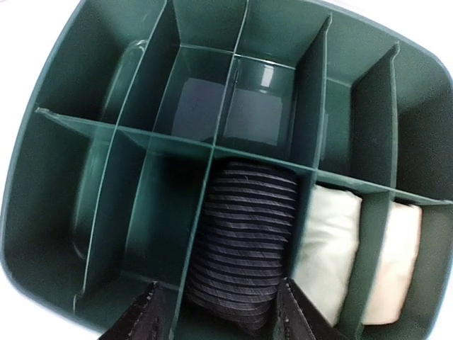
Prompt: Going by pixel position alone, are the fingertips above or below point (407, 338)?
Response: above

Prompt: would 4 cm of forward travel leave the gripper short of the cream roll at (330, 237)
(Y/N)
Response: Y

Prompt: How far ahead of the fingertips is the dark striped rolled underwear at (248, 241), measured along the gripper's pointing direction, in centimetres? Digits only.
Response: 3.8

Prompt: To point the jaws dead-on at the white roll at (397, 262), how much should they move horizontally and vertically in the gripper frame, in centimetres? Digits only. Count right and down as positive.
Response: (12.9, 3.2)

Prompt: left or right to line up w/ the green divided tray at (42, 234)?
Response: left

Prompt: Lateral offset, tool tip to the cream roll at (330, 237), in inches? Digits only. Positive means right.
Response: 2.9

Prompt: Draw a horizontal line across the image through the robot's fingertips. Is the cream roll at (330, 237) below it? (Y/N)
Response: N

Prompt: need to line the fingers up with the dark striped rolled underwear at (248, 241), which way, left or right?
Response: right

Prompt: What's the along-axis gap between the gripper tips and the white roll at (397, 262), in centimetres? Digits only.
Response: 3.1

